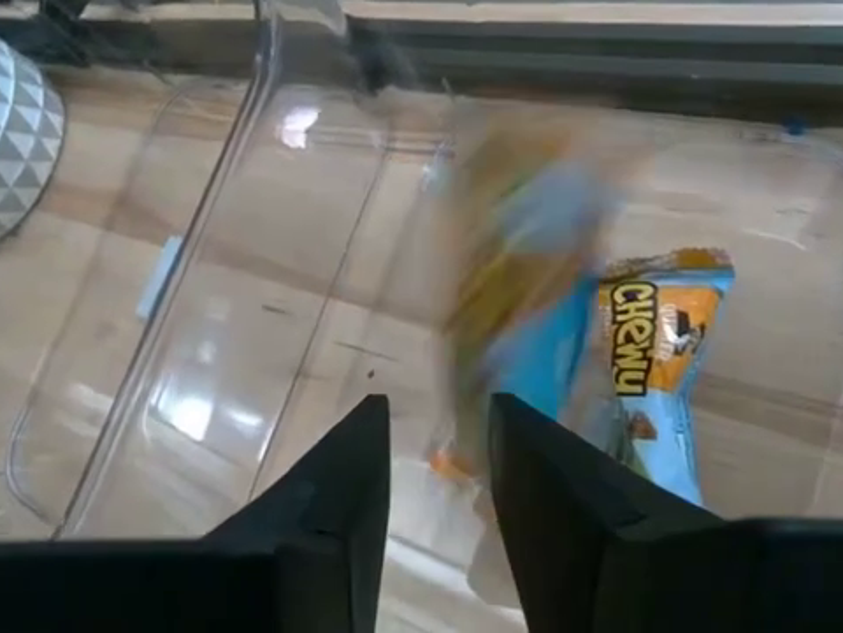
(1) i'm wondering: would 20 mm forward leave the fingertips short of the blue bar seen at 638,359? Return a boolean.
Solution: True
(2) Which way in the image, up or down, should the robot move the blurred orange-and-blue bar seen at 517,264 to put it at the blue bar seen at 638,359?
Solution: down
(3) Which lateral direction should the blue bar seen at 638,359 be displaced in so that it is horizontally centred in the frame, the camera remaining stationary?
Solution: left
